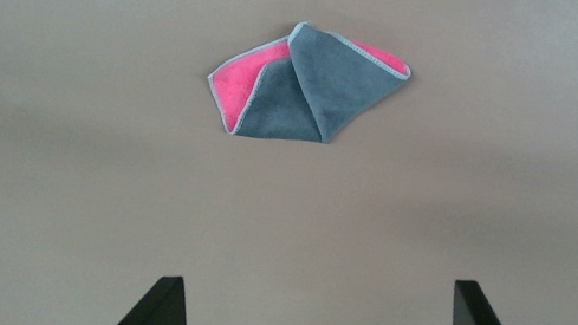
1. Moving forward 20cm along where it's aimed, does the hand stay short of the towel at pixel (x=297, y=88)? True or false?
true
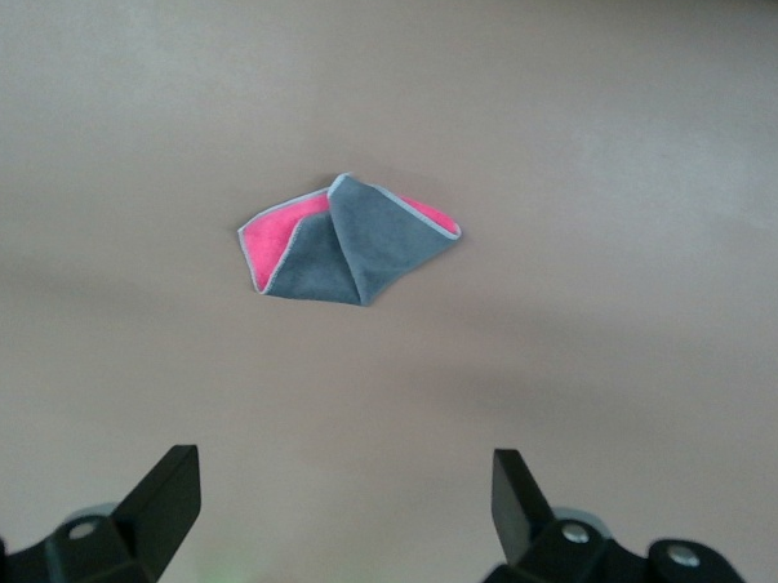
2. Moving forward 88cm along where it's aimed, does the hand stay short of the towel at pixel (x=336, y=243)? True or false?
false
